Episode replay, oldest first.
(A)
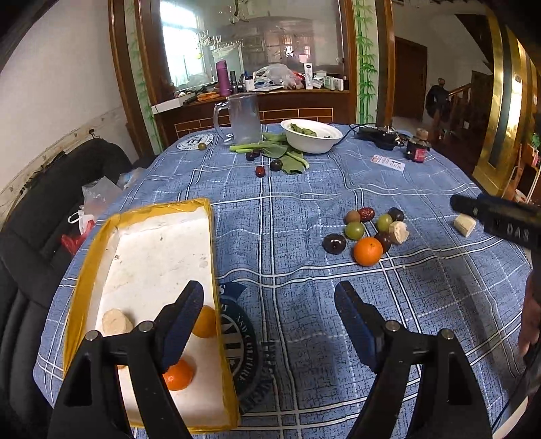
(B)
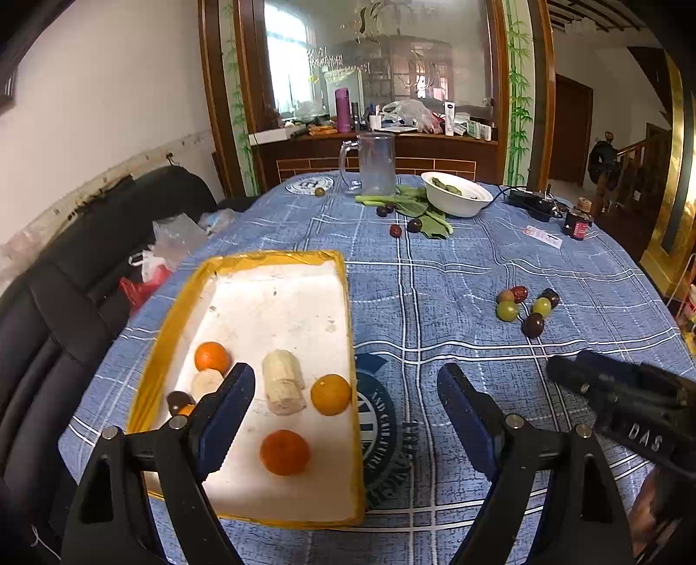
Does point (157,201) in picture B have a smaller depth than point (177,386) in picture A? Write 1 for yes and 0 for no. 0
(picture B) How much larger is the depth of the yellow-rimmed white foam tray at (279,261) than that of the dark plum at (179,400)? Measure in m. 0.149 meters
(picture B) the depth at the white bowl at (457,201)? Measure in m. 0.427 meters
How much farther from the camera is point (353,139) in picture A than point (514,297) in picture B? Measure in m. 0.245 meters
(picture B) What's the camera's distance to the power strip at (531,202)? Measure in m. 0.480 meters
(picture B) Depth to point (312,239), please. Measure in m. 0.424 meters
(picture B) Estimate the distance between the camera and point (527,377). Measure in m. 0.206 meters
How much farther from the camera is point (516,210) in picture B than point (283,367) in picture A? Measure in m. 0.354 meters
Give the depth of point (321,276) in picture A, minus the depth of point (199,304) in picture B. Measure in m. -0.067 meters
